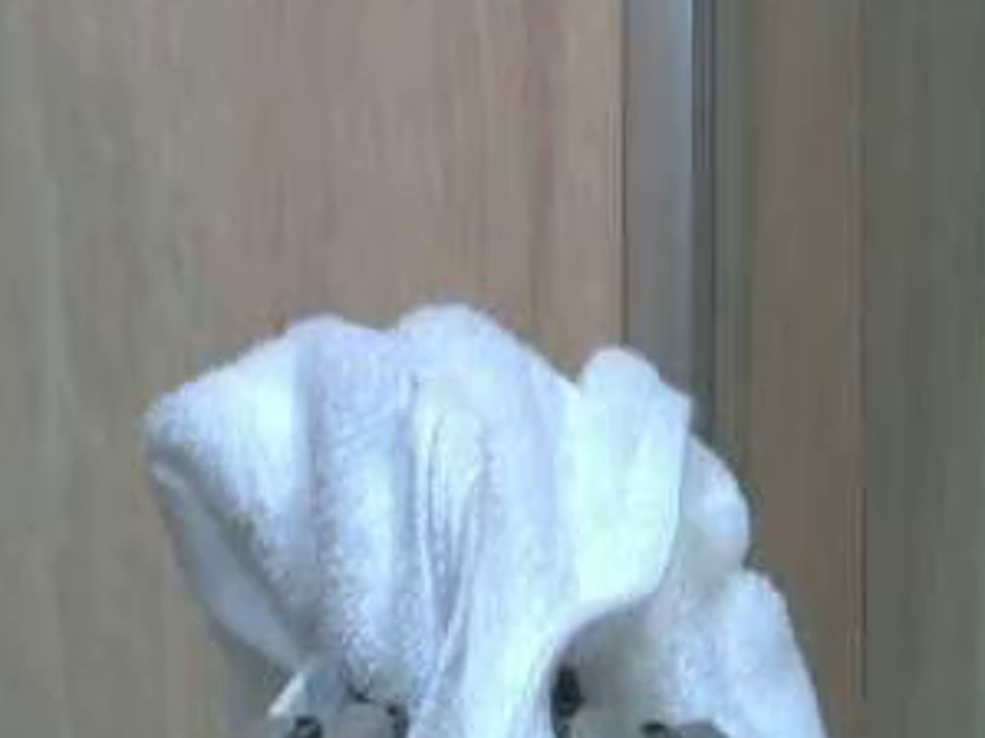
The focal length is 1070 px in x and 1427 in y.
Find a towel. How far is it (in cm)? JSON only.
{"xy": [406, 502], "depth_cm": 19.9}
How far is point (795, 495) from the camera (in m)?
0.570
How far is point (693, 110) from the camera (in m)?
0.583
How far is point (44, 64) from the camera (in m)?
0.333
